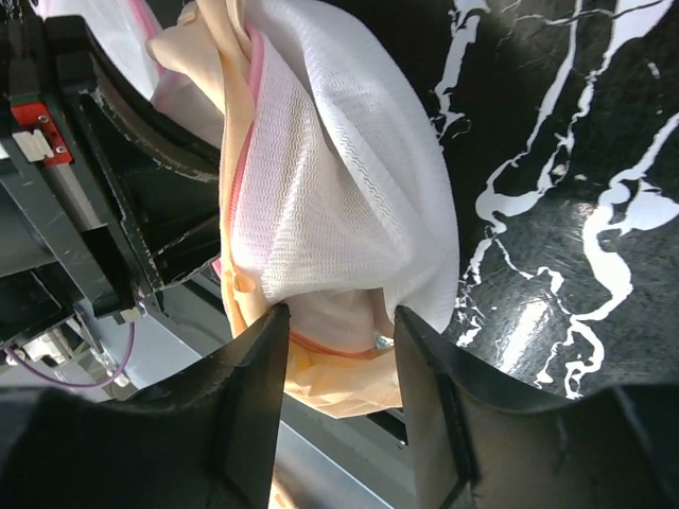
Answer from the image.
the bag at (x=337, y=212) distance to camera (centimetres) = 13
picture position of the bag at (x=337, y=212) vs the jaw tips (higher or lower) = higher
